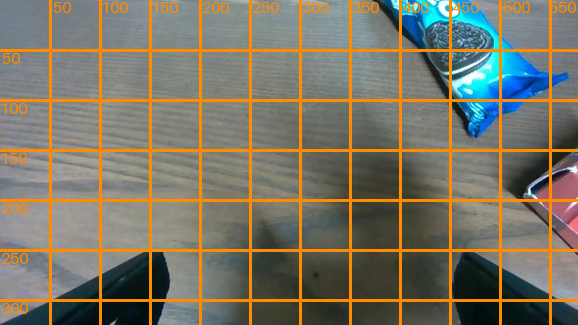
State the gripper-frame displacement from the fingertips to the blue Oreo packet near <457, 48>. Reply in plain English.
To get to the blue Oreo packet near <457, 48>: 93 millimeters right, 49 millimeters up and 130 millimeters forward.

